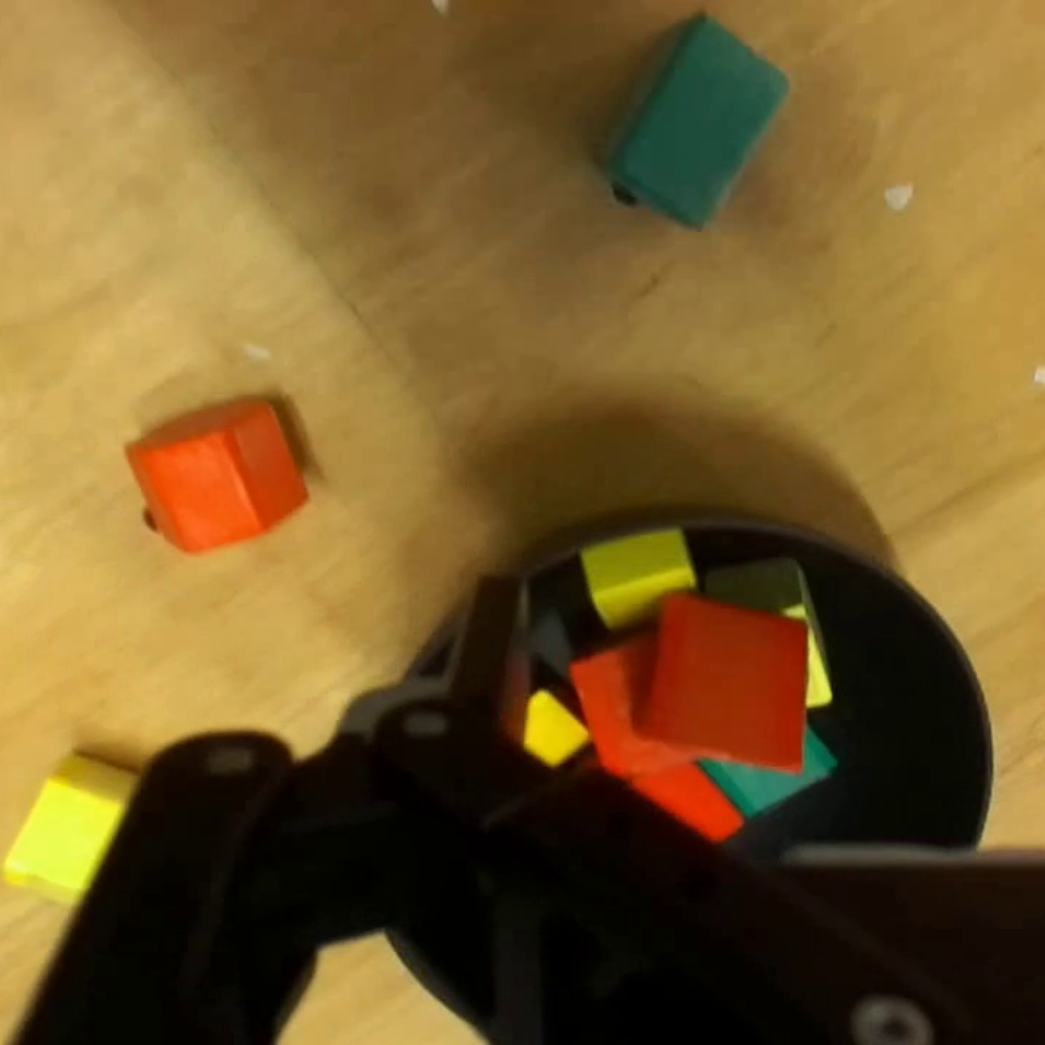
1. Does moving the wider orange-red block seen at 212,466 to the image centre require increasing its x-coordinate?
Yes.
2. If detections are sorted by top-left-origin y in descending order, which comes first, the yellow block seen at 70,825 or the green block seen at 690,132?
The yellow block.
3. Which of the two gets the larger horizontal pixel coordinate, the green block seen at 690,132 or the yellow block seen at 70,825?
The green block.
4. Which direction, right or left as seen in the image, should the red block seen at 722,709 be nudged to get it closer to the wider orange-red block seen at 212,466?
Left.
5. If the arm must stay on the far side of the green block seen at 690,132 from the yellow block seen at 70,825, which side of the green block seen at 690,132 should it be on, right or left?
Right.
